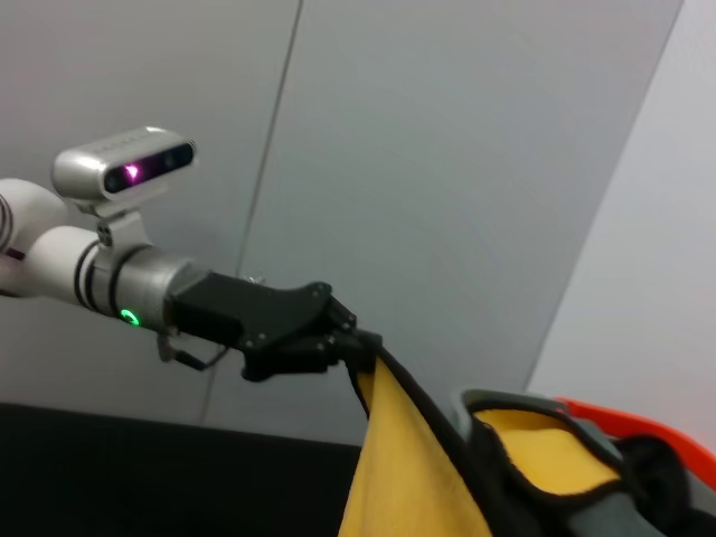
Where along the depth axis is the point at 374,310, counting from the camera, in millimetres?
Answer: It's about 777 millimetres away.
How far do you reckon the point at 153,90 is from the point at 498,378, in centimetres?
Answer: About 52.0 centimetres, straight-line.
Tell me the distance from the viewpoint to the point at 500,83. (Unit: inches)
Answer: Depth: 28.2 inches.
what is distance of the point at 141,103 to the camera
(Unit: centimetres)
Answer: About 64.4 centimetres from the camera.
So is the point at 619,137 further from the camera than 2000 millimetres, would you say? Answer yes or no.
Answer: no
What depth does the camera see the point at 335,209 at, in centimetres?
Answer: Roughly 72.4 centimetres from the viewpoint.
